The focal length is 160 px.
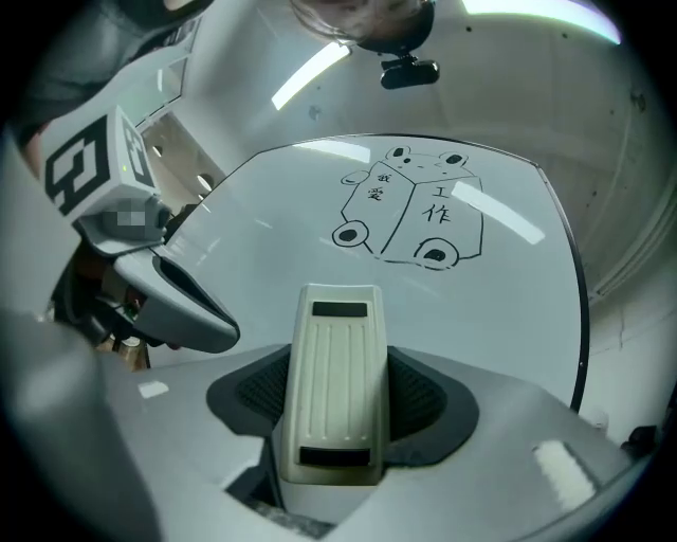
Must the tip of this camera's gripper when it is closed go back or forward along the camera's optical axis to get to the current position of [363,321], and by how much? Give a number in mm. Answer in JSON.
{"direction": "back", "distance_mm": 19}

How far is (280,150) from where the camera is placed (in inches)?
23.67

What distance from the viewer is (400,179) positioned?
0.257 metres

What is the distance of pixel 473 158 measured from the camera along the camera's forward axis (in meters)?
0.251

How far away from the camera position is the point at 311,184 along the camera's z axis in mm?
326

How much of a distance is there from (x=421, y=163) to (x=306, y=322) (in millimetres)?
361

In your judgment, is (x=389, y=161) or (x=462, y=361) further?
(x=389, y=161)

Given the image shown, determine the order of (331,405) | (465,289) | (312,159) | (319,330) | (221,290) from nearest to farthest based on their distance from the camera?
1. (331,405)
2. (319,330)
3. (465,289)
4. (221,290)
5. (312,159)

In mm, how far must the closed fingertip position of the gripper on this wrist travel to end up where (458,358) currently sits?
115

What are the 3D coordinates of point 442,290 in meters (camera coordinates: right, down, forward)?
(0.105, 0.022, 0.148)

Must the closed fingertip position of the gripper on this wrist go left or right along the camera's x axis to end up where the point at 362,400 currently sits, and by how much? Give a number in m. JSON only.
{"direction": "right", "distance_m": 0.017}

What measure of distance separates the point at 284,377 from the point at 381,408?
5.1cm

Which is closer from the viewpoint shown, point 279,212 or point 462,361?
point 462,361

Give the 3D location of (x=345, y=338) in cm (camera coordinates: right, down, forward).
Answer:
(0.3, 3.6, 8.0)

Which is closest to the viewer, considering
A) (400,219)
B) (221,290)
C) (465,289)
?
(465,289)

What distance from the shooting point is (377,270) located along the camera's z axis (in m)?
0.180

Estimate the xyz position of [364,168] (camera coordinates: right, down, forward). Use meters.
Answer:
(0.051, -0.215, 0.307)

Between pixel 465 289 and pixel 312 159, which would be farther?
pixel 312 159

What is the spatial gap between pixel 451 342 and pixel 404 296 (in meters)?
0.063

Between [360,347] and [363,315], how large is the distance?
18 mm

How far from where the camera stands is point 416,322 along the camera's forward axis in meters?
0.141

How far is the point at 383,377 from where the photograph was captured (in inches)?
2.74

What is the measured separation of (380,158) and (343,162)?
0.090 m

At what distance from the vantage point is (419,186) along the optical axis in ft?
0.773

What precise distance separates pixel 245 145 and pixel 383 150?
2.942 metres

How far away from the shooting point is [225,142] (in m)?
1.916

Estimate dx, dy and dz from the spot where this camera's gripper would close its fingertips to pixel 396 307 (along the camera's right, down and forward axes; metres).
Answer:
(0.063, -0.015, 0.047)
